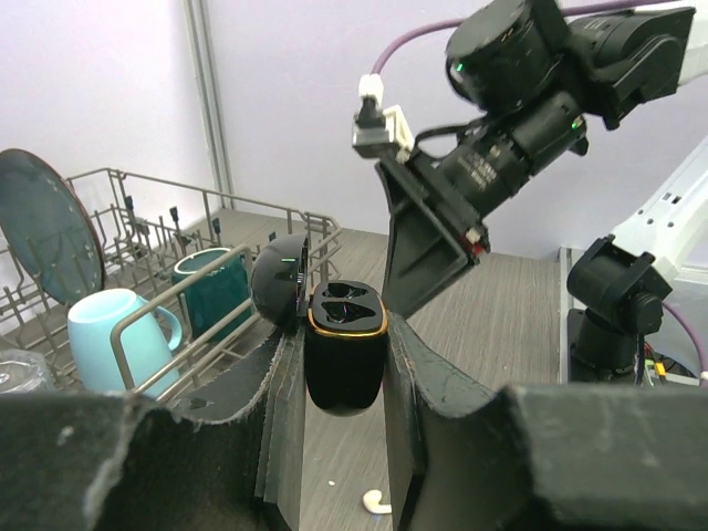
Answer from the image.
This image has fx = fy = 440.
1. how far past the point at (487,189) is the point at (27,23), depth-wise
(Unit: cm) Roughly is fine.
27 cm
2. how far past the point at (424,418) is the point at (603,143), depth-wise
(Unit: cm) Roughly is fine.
61 cm
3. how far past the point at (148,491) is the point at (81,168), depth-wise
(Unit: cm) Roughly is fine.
65 cm
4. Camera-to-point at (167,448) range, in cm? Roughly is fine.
4 cm
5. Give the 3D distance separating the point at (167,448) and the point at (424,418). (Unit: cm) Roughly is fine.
4 cm
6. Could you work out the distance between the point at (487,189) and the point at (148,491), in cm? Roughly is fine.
31 cm
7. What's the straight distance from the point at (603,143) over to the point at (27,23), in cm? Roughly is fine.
86 cm
